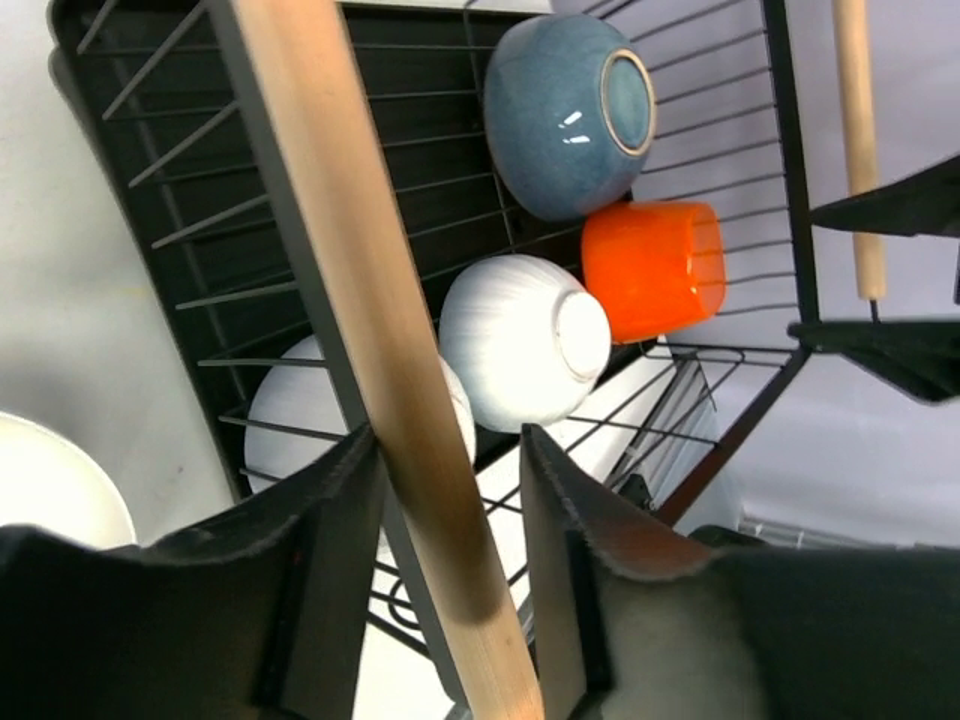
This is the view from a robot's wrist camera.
Along where the gripper points, the separation between its tips and the orange bowl at (654, 270) is 236 mm.
The dish rack at (135, 113) sits 227 mm from the gripper's fingertips.
The axial distance from the jaws to the blue bowl at (567, 90) is 279 mm.
For alignment with the blue bowl at (567, 90), the direction of travel is right.
In the left-right direction, the orange bowl at (654, 270) is displaced from the claw by 128 mm right.
